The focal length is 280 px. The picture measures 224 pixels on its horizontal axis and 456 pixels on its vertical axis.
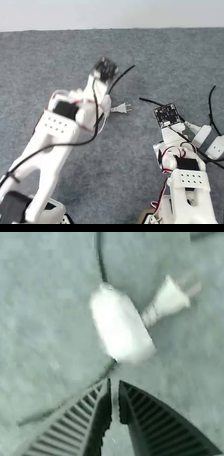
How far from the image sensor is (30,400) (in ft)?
0.76

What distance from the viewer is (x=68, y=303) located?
237 mm

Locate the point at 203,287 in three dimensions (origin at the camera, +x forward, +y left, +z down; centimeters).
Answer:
(21.5, -7.2, -4.5)

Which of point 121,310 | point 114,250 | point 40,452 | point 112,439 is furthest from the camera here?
point 114,250

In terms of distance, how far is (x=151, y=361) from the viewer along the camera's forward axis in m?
0.21

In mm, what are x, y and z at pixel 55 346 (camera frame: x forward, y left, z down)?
(234, 46, 2)

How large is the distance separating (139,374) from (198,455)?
0.440 ft

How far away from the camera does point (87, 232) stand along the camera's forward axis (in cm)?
24.3

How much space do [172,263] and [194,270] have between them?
1.9 centimetres

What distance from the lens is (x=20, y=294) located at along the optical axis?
0.25m

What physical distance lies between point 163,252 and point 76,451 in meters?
0.19

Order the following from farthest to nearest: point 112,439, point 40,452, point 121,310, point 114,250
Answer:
1. point 114,250
2. point 112,439
3. point 121,310
4. point 40,452

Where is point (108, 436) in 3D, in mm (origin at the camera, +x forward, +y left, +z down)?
(214, 3, 69)

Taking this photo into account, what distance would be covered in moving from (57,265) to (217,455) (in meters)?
0.21

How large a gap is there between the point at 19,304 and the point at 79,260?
63 millimetres

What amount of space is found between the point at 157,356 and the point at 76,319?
0.07 metres

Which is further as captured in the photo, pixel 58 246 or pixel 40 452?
pixel 58 246

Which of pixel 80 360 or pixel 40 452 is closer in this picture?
pixel 40 452

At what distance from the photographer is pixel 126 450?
0.687 ft

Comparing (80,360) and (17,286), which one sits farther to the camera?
(17,286)

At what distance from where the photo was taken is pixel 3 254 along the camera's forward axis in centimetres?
25.8

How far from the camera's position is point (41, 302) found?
24.3 cm

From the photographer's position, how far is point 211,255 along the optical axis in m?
0.22
